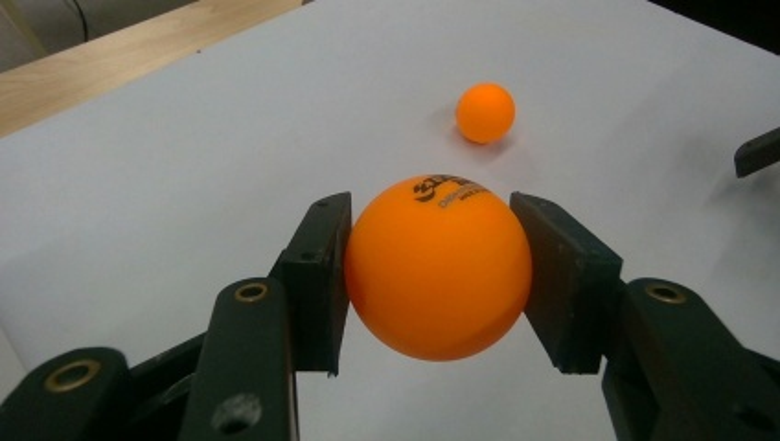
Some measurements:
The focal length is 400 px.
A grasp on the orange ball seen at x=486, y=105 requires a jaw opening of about 38 mm.
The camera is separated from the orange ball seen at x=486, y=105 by 262 mm.
